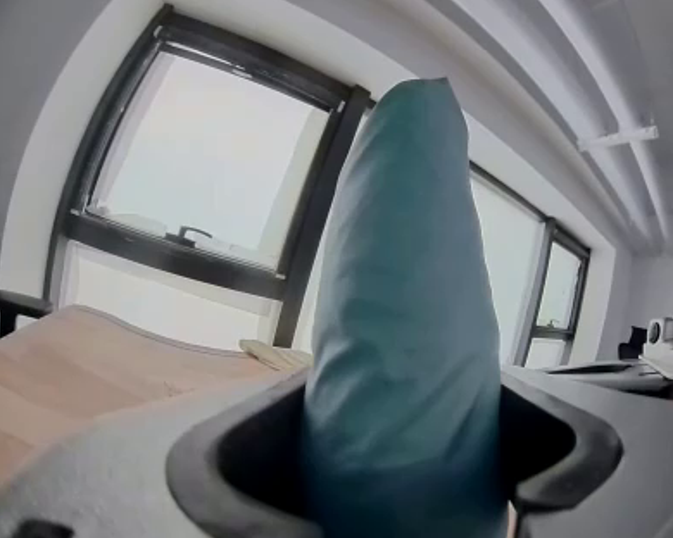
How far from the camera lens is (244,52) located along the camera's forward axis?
0.85 m

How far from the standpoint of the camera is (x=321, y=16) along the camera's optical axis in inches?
25.54

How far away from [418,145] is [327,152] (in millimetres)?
1002

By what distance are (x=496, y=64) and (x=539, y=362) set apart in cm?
232.0

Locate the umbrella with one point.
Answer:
(397, 287)

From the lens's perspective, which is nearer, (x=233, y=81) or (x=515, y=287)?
(x=233, y=81)

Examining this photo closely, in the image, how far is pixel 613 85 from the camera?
0.50 m

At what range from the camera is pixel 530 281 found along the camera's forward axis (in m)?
1.61

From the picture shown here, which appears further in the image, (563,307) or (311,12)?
(563,307)

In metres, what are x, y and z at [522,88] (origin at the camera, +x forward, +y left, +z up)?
(0.828, -0.821, 0.834)

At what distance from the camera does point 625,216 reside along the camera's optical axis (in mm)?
1342

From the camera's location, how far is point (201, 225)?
38.71 inches

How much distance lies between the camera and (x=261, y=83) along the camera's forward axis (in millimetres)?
903

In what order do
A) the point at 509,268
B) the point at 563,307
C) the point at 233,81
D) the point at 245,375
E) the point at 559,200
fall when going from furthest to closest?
the point at 563,307 > the point at 509,268 > the point at 559,200 > the point at 233,81 > the point at 245,375

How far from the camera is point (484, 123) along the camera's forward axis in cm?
90.0

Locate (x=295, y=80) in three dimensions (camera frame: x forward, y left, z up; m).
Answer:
(0.930, 0.200, 0.766)

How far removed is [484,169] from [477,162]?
0.08m

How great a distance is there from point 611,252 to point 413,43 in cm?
257.4
